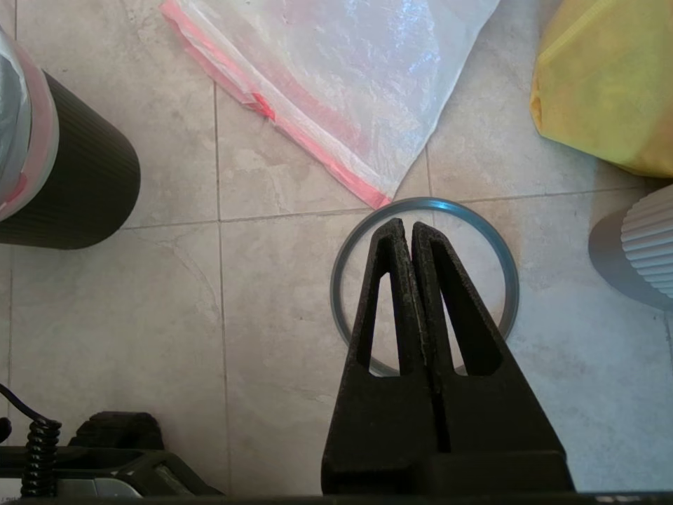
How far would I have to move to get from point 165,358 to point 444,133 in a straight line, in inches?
20.0
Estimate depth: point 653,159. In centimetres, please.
47.7
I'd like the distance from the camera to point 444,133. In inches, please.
24.7
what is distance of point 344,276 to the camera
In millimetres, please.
625
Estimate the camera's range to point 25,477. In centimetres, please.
37.2
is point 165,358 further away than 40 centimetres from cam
Yep
